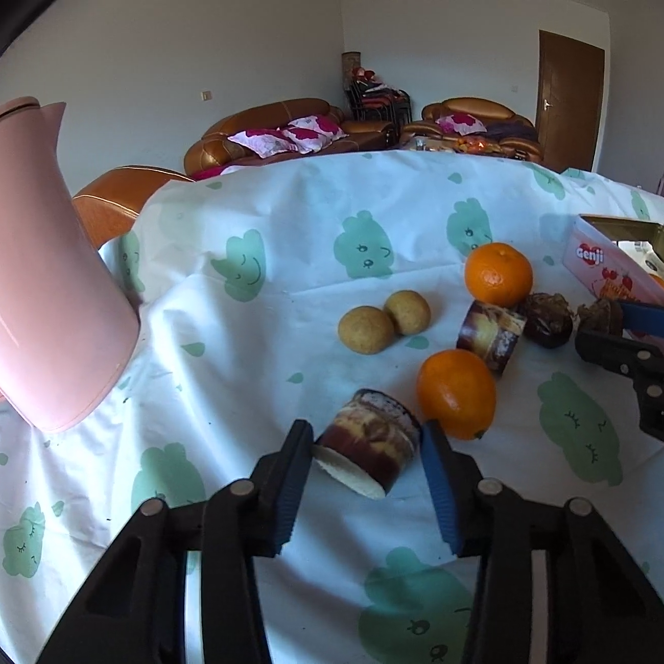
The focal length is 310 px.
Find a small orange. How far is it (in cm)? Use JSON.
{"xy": [455, 383], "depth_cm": 12.1}
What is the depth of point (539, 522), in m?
0.062
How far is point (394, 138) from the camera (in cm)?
294.4
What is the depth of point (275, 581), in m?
0.090
